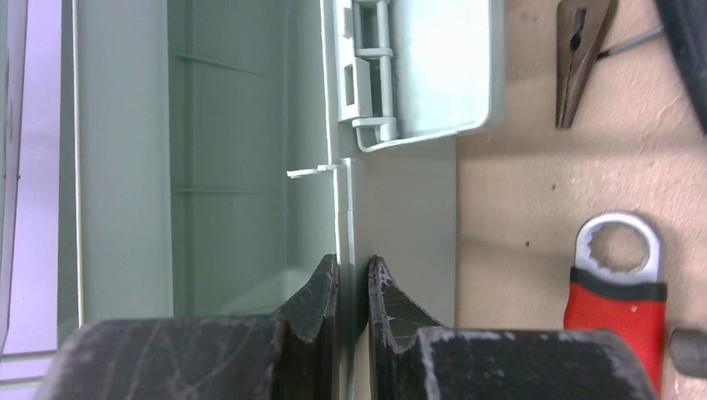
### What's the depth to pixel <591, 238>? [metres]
0.157 metres.

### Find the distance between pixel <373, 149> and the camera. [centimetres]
12.7 centimetres.

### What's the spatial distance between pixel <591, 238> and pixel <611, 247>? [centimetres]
0.9 centimetres.

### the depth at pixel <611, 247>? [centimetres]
15.6 centimetres.

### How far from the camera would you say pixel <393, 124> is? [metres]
0.125 metres.

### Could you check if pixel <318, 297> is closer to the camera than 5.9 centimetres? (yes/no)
No.

